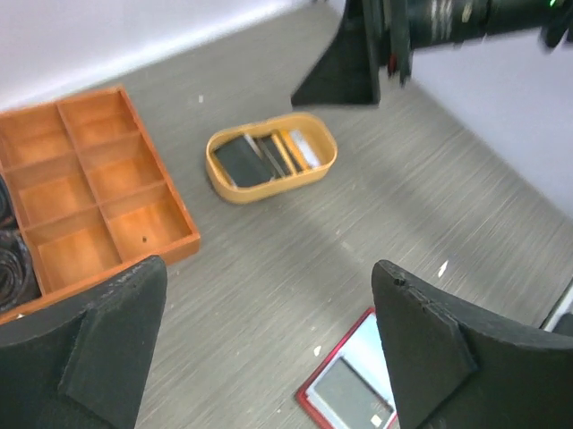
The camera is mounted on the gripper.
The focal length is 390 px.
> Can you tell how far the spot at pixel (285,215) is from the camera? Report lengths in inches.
21.7 in
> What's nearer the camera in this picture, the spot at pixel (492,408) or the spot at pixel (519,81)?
The spot at pixel (492,408)
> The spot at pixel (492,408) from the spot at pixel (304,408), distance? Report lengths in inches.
16.3 in
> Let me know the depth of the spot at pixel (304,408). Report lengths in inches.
17.2 in
